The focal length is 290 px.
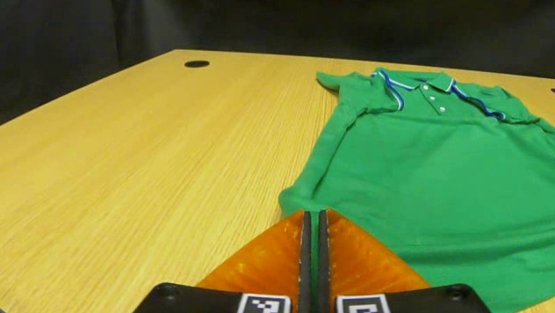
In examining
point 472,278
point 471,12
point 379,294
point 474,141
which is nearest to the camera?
point 379,294

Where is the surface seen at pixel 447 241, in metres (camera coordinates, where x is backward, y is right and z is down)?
(-0.163, 0.113, 0.073)

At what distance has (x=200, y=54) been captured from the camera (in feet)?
2.021

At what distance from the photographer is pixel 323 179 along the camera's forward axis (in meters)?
0.236

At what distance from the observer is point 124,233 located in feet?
0.596

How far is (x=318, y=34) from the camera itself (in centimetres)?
61.4

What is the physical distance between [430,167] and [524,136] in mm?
171

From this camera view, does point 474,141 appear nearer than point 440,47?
Yes

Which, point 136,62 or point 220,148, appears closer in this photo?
point 220,148

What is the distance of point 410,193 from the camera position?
0.215 m

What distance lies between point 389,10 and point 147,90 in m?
0.552

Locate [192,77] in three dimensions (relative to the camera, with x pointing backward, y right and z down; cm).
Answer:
(-47.5, -15.7, -15.4)

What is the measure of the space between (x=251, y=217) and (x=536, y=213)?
23.6cm

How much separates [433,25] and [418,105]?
352 millimetres

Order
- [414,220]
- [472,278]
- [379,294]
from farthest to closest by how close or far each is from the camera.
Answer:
[414,220] > [472,278] > [379,294]

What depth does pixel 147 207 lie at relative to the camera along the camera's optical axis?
0.203 m

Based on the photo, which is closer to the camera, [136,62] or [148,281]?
[148,281]

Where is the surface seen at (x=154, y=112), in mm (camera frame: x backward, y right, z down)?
(-348, -166, -58)

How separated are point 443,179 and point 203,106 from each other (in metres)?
0.305

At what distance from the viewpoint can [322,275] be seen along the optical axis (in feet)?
0.307

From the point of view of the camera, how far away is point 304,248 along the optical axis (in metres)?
0.111

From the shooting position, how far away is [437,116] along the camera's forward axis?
0.320m

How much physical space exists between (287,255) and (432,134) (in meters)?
0.265
